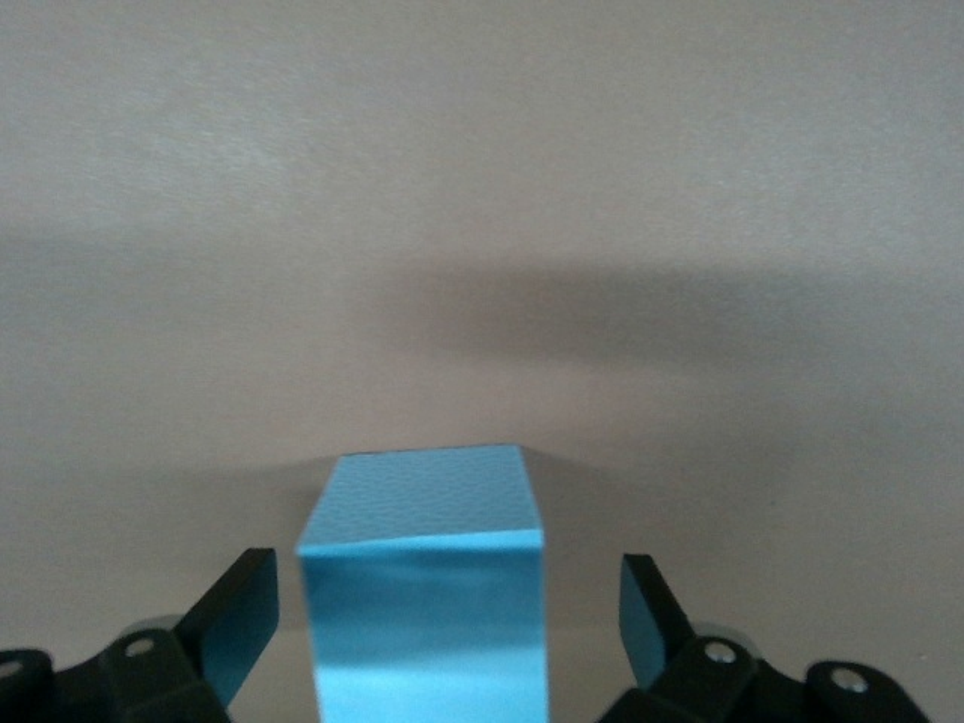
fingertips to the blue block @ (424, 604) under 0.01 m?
no

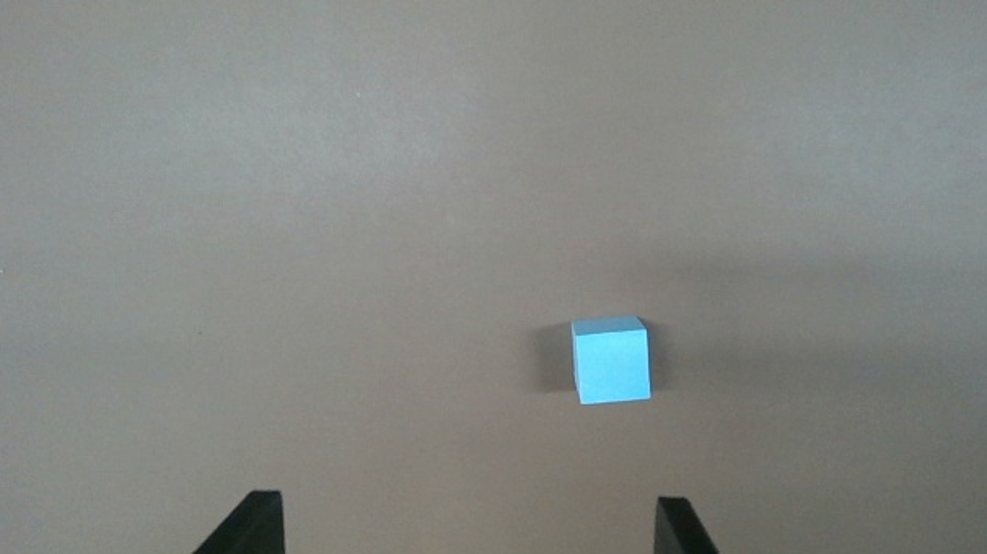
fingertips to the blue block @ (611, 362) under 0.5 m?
yes

